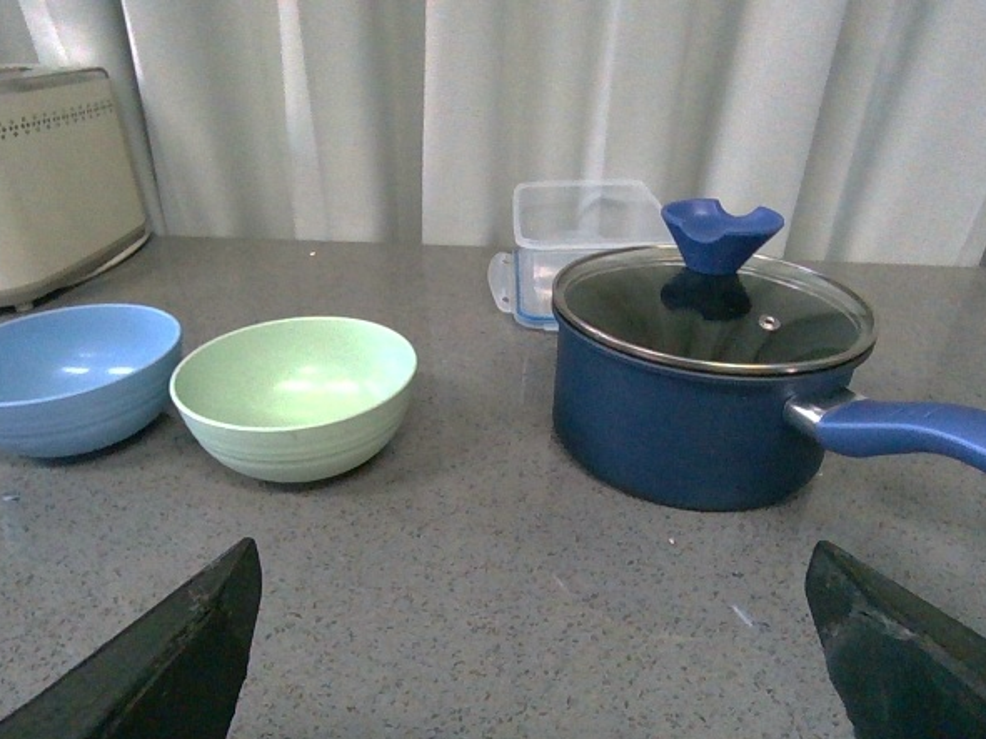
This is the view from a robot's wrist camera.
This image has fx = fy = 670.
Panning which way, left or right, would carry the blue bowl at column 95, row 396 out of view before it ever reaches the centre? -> Right
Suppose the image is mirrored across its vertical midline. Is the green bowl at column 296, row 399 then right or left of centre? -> Right
